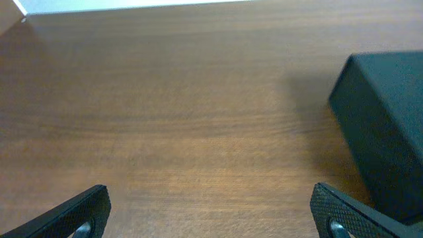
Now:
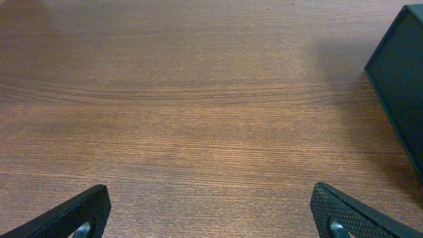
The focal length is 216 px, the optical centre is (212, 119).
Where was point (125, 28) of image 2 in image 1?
[118, 62]
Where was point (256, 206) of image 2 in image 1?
[238, 227]
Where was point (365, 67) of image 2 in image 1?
[328, 99]
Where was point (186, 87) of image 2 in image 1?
[175, 120]
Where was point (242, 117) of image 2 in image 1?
[225, 147]
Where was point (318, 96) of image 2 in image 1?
[290, 125]
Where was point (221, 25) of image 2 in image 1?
[205, 59]
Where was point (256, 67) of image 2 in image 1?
[237, 100]
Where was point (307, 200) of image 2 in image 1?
[281, 219]
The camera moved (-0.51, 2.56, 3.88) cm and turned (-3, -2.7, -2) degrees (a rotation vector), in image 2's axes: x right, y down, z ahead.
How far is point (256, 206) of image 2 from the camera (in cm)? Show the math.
Same point in image 1: (238, 227)
Lens distortion: small
Corrected for the turn = (238, 227) rotated by (3, 2.7, 2) degrees = (244, 215)
Disparity in x = 244 − 256 = -12 px
Pixels from centre = 244 − 212 = 32 px
Depth = (focal length × move right − pixels from centre × move ahead) / disparity = (216 × (-0.51) − 32 × 3.88) / (-12) = (-110.16 − 124.16) / (-12) = -234.32 / (-12) = 19.5 cm
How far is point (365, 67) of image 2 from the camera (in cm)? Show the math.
Same point in image 1: (328, 99)
Lens distortion: small
Corrected for the turn = (328, 99) rotated by (3, 2.7, 2) degrees = (343, 91)
Disparity in y = 91 − 67 = 24 px
Pixels from centre = 91 − 119 = -28 px
Depth = (focal length × move down − pixels from centre × move ahead) / disparity = (216 × 2.56 − (-28) × 3.88) / 24 = (552.96 − (-108.64)) / 24 = 661.6 / 24 = 27.6 cm
